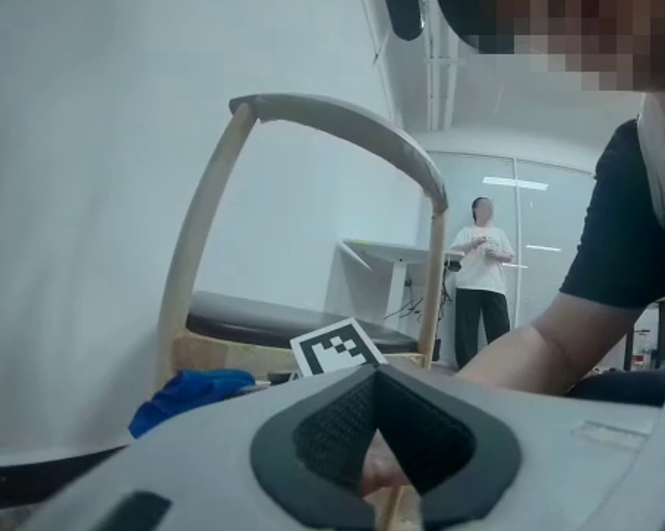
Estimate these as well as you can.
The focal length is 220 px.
From the camera, how far is the person at (482, 271)?
Around 154.3 cm.

distance the cloth at (191, 400) and the person at (482, 271)
The distance is about 192.6 cm.

Can you measure point (410, 170) to point (339, 190)?
Estimated: 82.8 cm.

Let me know the depth of point (327, 119).
I'd estimate 21.6 cm.

Along the viewing direction, how far away is the cloth at (191, 400)?
Around 16.5 cm.

What is the depth value of point (339, 190)?
Looks like 104.5 cm.

Depth to point (255, 187), please.
The camera is 59.6 cm from point (255, 187).

Checking: how far is point (410, 170) from my camera right now?
About 25.6 cm.

